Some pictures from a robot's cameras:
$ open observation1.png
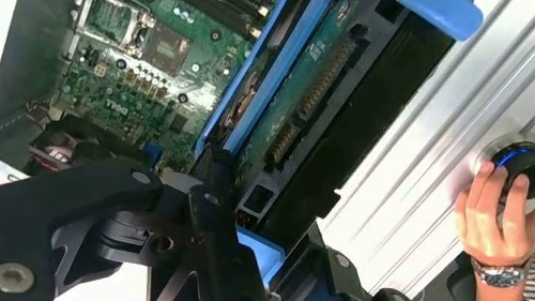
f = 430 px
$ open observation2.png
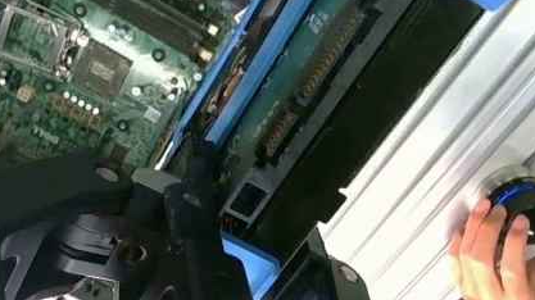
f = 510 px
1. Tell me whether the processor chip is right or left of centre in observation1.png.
left
